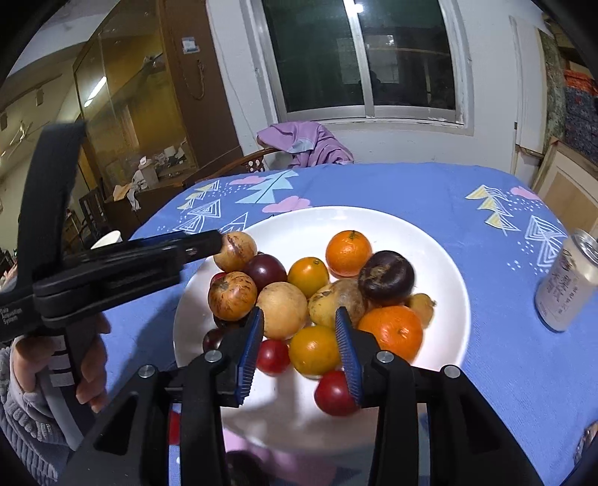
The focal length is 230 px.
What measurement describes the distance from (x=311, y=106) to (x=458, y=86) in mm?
896

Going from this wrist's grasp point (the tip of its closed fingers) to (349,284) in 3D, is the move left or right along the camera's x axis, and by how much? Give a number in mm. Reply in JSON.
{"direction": "right", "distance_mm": 34}

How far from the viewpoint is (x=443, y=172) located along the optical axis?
0.371 m

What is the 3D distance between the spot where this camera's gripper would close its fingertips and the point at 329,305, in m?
0.033

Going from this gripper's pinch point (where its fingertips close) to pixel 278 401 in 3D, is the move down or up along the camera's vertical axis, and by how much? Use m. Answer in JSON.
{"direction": "down", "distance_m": 0.068}

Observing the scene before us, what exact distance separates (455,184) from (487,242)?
6.37 inches

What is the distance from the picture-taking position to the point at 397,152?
1.072 m

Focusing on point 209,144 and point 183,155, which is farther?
point 183,155

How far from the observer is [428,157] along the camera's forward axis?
1.018 meters

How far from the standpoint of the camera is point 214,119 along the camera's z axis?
3.483 feet

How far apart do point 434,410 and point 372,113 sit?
1.368m

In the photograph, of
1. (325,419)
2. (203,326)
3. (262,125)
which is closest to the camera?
(325,419)

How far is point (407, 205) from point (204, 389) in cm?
33.7

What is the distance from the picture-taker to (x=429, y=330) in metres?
0.157

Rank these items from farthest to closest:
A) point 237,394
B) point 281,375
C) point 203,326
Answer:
point 203,326, point 281,375, point 237,394

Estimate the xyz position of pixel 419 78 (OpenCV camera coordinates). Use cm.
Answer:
(64.4, -95.9, 85.0)

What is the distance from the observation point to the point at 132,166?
4.338 ft

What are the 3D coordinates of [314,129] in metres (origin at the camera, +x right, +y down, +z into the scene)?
(0.062, -0.544, 0.893)

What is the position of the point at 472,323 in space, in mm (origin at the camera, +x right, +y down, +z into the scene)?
(154, 62, 158)

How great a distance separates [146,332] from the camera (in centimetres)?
21.8

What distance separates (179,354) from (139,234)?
1.316 feet

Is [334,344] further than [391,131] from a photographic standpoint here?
No

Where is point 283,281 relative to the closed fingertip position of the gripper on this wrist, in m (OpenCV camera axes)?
(-0.016, -0.014, 0.066)

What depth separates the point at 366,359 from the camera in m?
0.080

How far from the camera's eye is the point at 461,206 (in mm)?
284

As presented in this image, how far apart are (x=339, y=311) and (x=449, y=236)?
21.8cm

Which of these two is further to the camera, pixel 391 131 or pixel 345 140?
pixel 345 140
